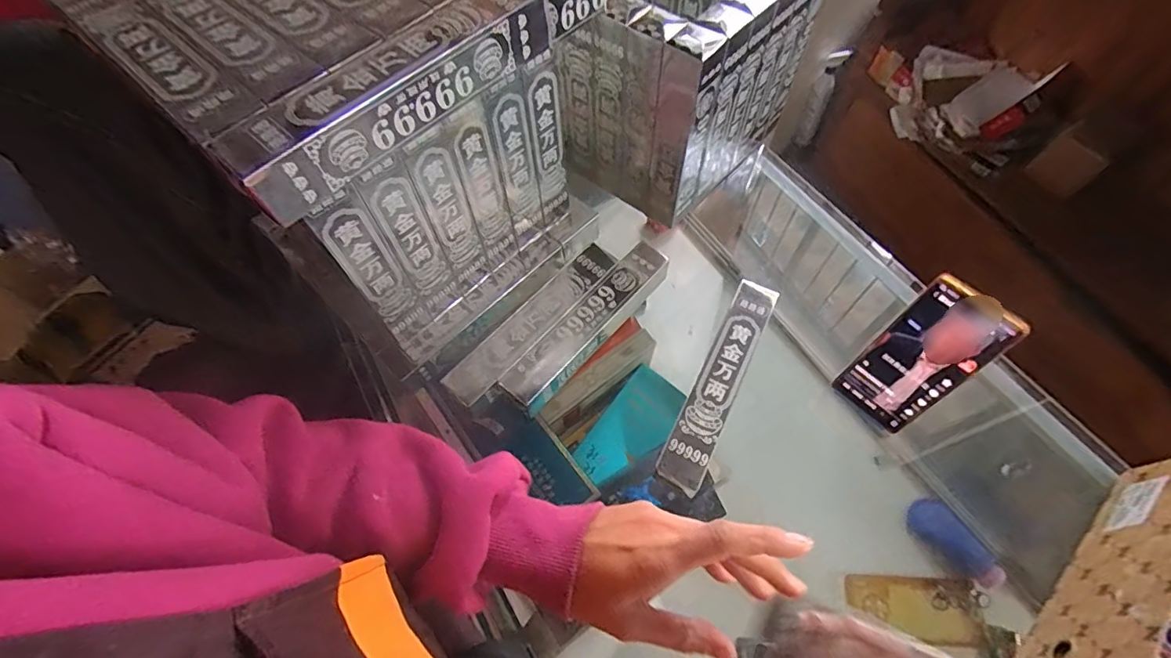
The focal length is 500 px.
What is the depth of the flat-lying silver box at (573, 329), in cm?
53.4
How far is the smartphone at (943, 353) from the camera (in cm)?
45.2
